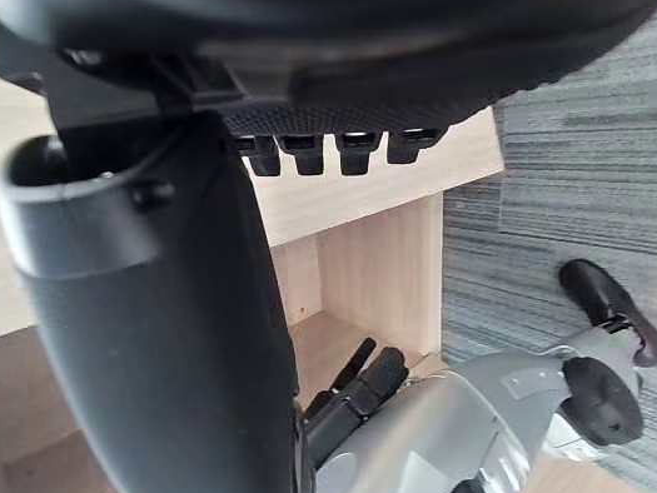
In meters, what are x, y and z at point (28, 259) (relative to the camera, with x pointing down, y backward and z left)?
(0.002, -0.048, 0.039)

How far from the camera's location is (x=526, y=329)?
743 millimetres

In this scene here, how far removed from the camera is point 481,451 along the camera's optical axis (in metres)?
0.249

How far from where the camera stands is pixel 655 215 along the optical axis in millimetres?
553

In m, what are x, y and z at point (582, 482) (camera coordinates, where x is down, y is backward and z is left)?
(0.386, -0.640, -0.416)

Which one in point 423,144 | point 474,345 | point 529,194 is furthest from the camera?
point 474,345

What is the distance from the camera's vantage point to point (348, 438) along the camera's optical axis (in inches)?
10.12

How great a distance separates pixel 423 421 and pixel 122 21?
264mm

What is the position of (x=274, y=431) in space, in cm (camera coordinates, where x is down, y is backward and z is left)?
(3.4, -7.2, 1.0)

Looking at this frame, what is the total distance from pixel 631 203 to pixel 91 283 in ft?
2.335

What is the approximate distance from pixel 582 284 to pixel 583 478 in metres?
0.321

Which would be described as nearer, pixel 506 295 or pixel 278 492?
pixel 278 492

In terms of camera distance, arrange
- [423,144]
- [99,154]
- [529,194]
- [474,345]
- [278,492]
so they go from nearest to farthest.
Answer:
1. [99,154]
2. [278,492]
3. [423,144]
4. [529,194]
5. [474,345]

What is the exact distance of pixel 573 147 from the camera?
1.969ft

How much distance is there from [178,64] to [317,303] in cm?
104.5

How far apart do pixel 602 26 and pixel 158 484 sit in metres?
0.093

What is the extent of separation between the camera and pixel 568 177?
0.618 metres

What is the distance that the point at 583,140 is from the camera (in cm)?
58.9

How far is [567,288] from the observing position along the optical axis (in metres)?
0.666

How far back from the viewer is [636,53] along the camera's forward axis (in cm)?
51.5

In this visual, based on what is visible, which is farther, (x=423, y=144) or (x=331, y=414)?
(x=331, y=414)

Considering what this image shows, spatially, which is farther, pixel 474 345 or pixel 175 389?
pixel 474 345

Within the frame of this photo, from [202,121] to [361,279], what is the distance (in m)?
0.895
